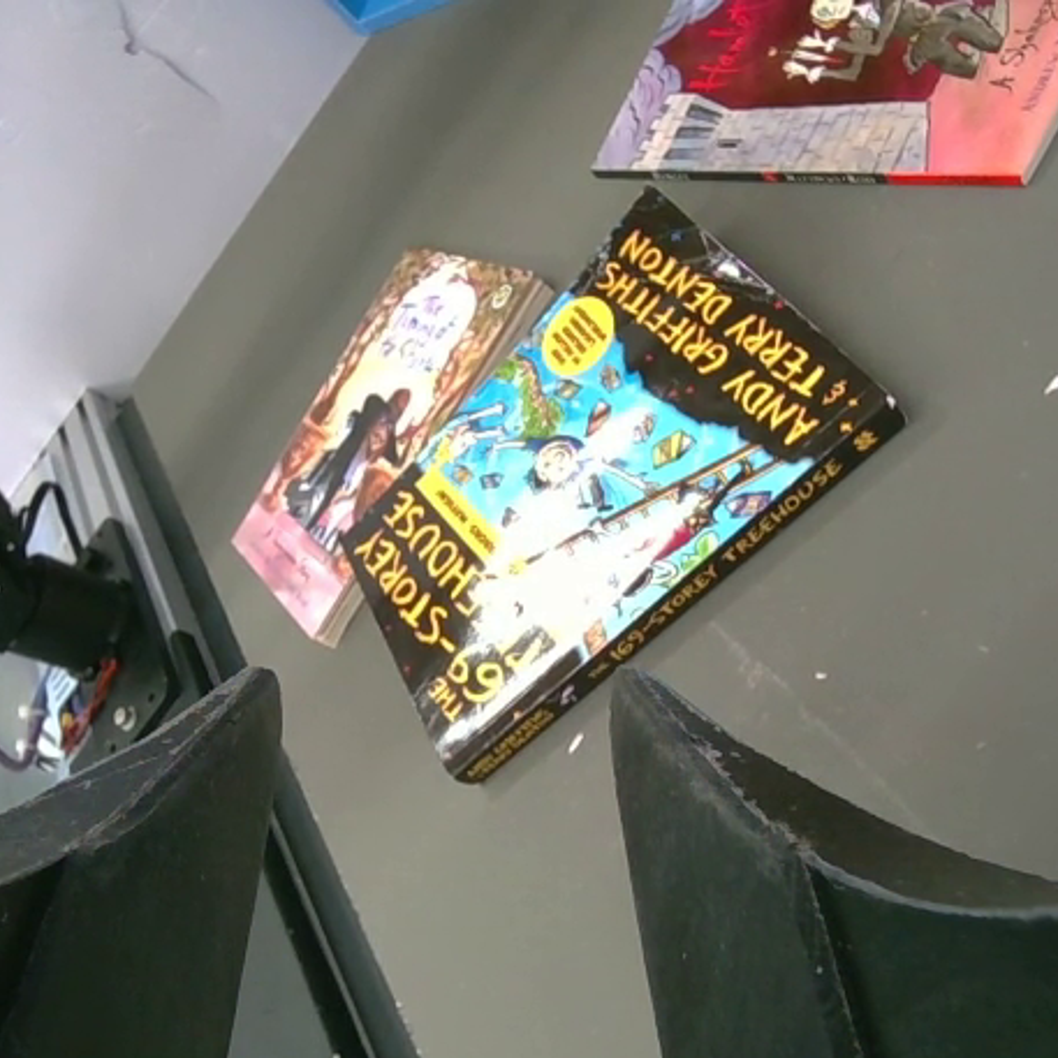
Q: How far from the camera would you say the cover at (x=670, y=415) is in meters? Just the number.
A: 0.317
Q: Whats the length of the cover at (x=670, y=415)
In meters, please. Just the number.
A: 0.196
